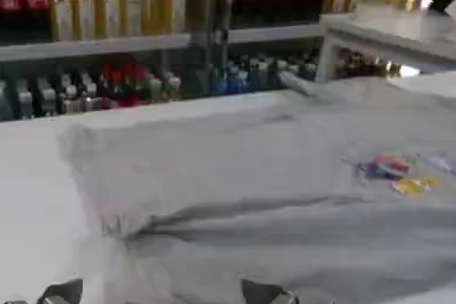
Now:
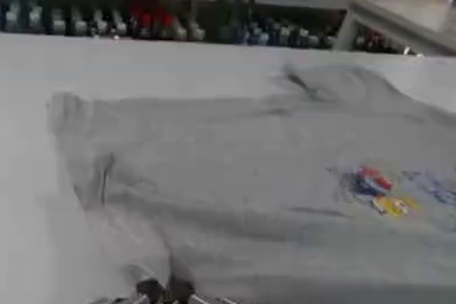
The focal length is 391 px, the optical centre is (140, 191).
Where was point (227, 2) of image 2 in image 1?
[199, 47]
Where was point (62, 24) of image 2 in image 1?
[28, 95]
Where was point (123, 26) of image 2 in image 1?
[93, 87]
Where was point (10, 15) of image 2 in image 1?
out of view
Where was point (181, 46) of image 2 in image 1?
[159, 109]
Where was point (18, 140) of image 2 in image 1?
out of view
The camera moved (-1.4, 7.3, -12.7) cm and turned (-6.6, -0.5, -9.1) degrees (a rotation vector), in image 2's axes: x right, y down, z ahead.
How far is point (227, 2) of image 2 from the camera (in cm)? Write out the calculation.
Match in image 1: (199, 47)
Lens distortion: small
Without the rotation = (199, 47) rotated by (6.6, 0.5, 9.1) degrees = (232, 6)
Parallax in x = 232 - 227 = 5 px, too small to triangulate
Estimated depth: about 132.4 cm
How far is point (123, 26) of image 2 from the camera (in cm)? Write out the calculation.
Match in image 1: (93, 87)
Lens distortion: small
Without the rotation = (93, 87) rotated by (6.6, 0.5, 9.1) degrees = (116, 31)
Parallax in x = 116 - 123 = -7 px, too small to triangulate
Estimated depth: about 135.2 cm
